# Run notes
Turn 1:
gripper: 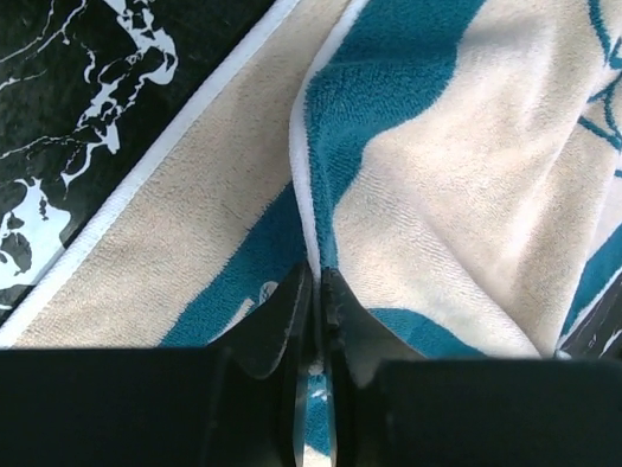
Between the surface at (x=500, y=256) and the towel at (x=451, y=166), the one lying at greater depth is the surface at (x=500, y=256).
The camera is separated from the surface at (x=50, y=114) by 145 millimeters.
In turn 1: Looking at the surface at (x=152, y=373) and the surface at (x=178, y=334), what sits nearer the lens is the surface at (x=152, y=373).
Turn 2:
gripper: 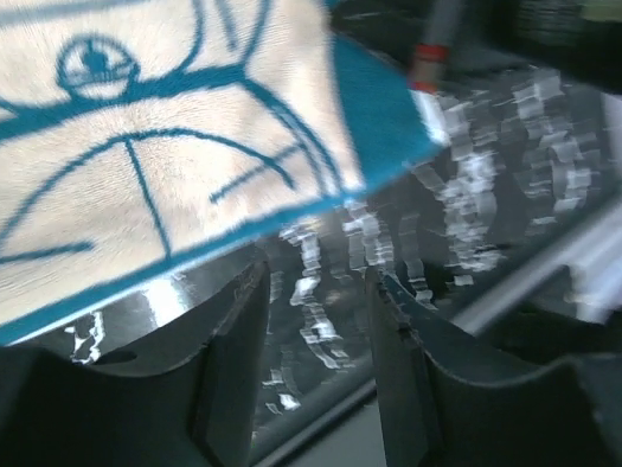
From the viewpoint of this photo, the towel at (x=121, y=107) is 249 millimeters away.
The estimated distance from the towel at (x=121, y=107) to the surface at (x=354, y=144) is 134 millimeters.
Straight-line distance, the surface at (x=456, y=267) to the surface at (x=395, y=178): 109 millimeters.
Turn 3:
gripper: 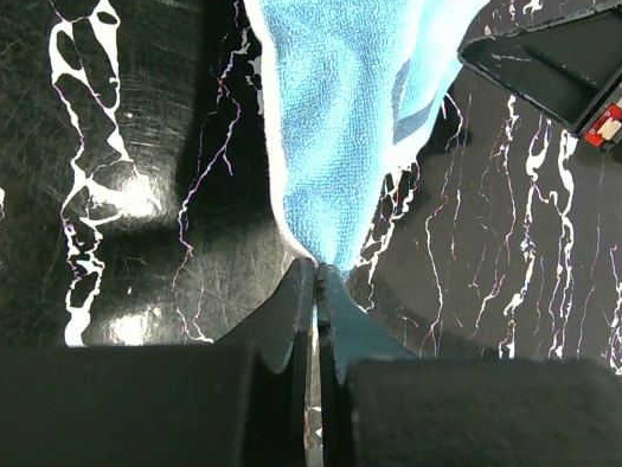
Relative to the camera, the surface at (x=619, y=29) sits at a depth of 217 millimeters.
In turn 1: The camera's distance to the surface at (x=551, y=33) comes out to 212 millimeters.
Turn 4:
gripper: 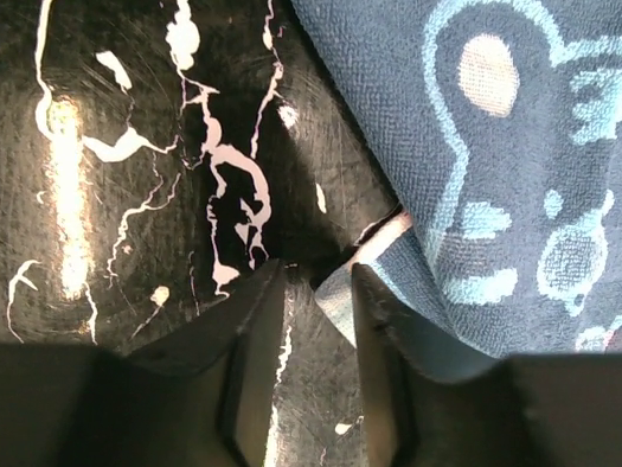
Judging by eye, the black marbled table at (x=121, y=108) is 126 millimeters from the camera.
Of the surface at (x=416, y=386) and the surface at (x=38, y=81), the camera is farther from the surface at (x=38, y=81).
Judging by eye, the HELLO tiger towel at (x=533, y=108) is 147 millimeters from the camera.
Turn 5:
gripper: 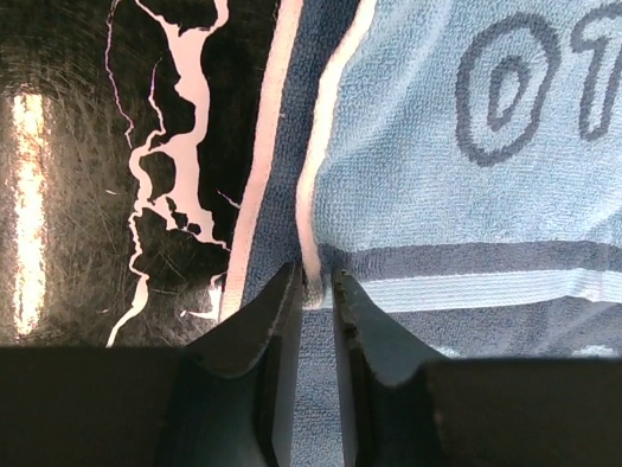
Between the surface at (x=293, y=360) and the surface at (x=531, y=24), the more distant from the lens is the surface at (x=531, y=24).
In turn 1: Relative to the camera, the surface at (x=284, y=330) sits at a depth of 90 millimeters.
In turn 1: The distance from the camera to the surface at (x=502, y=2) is 198 millimeters.
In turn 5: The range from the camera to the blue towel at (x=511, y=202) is 161 millimeters.
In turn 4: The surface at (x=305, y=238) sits 152 millimeters from the camera.
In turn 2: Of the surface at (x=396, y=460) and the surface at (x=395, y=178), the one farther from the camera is the surface at (x=395, y=178).
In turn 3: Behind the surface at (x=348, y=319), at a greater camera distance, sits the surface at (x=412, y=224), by 178 millimeters.
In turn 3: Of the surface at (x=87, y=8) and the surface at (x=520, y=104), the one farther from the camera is the surface at (x=520, y=104).
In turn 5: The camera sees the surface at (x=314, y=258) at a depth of 149 millimeters.
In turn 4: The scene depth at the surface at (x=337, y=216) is 152 millimeters.
